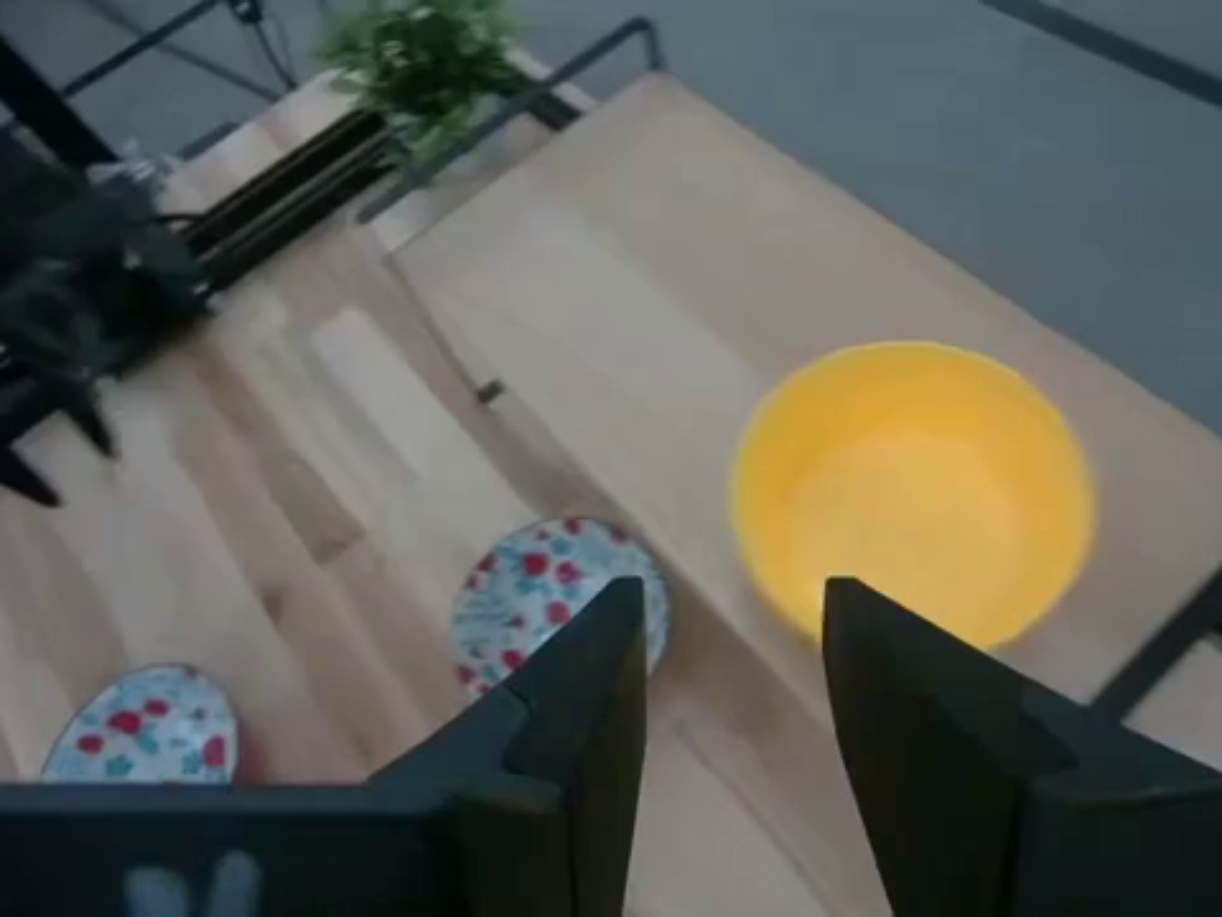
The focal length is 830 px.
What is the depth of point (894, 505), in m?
0.325
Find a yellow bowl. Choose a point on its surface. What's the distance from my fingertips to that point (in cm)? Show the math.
Where the fingertips would meet: at (735, 603), depth ≈ 10.9 cm
Yellow bowl: at (910, 472), depth ≈ 32.9 cm
Forward = object depth - fingertip depth = 32.9 - 10.9 = 22.0 cm
Right of the fingertips ≈ 9.1 cm
Down from the fingertips ≈ -1.5 cm
Total distance = sqrt(forward^2 + right^2 + down^2) = sqrt(22.0^2 + 9.1^2 + (-1.5)^2) = 23.9 cm
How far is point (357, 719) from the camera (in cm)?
49.6
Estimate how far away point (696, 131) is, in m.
0.467
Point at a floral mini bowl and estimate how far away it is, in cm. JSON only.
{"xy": [151, 734], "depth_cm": 49.3}
